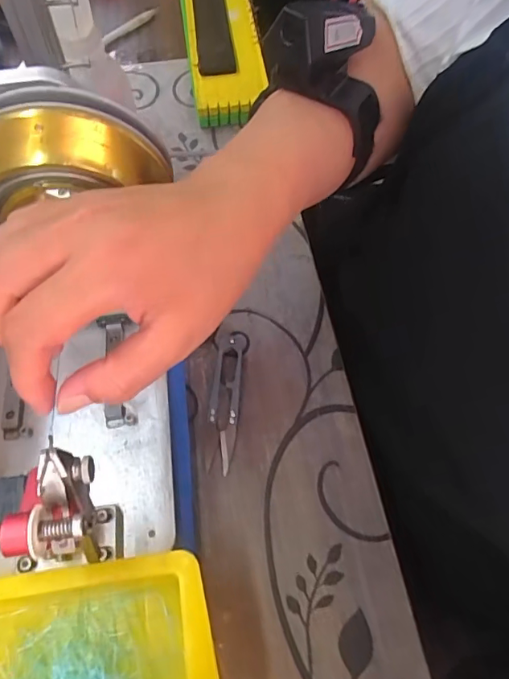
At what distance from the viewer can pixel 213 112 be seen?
0.486 m

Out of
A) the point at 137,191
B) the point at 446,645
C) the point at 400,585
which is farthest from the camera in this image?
the point at 446,645

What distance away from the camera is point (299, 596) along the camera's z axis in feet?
1.039

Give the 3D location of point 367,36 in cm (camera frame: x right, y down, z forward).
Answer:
(6.6, -17.7, 27.4)

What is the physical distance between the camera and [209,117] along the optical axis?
48.9cm

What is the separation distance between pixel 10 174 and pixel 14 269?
0.224ft

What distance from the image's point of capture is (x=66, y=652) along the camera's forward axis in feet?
0.942

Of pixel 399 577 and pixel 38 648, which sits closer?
pixel 38 648

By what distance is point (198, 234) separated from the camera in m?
0.200

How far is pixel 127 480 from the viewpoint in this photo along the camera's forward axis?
322 mm

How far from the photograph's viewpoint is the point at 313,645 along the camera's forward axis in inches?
12.01

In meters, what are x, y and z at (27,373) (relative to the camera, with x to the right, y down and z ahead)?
(-0.090, 0.013, 0.187)

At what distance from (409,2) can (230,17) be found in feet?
1.052

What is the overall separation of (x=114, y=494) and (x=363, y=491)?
166 mm

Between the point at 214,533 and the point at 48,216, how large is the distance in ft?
0.749

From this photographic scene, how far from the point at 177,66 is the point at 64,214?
440mm

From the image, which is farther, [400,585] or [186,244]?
[400,585]

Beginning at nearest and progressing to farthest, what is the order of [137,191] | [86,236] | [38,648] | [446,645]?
[86,236] < [137,191] < [38,648] < [446,645]

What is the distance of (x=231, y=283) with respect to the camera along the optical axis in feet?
0.708

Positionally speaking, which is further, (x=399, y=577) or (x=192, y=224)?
(x=399, y=577)

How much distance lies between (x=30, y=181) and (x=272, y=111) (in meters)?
0.142

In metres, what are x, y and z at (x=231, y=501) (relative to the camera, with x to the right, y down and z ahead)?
(-0.017, 0.107, 0.337)

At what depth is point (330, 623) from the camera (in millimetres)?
310
